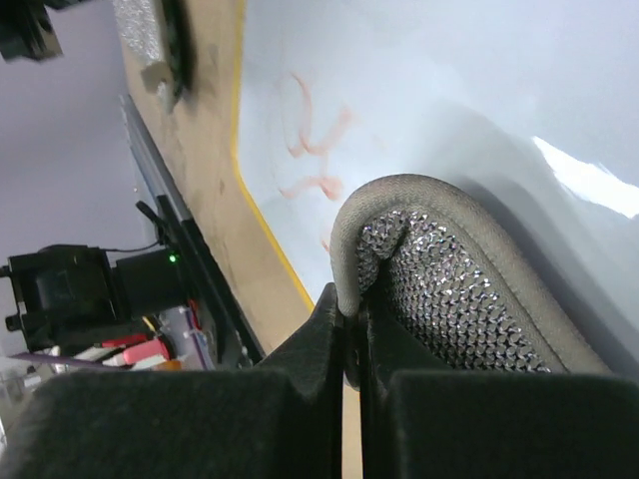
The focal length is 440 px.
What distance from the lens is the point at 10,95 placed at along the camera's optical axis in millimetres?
548

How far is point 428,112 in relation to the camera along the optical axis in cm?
11.0

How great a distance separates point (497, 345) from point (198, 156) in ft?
0.963

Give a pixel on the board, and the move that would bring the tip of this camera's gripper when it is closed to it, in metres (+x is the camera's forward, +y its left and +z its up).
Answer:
(525, 80), offset (-0.063, -0.030, 0.060)

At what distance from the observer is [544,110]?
0.082 metres

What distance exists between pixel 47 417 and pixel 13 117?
66.0 cm

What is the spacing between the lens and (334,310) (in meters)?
0.112

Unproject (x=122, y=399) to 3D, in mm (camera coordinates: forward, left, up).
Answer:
(33, 15, -12)

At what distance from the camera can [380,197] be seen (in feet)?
0.328

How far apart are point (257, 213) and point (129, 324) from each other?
23.4 centimetres

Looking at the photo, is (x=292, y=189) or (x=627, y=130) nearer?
(x=627, y=130)

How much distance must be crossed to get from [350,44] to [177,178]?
1.118ft

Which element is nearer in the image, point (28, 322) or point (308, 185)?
point (308, 185)

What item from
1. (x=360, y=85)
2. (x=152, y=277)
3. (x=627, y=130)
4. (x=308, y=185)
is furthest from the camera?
(x=152, y=277)

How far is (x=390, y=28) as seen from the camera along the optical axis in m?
0.115

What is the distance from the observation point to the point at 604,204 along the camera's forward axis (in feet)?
0.249

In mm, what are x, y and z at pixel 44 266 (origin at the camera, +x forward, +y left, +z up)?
(384, 231, -23)

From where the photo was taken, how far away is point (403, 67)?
0.115 metres
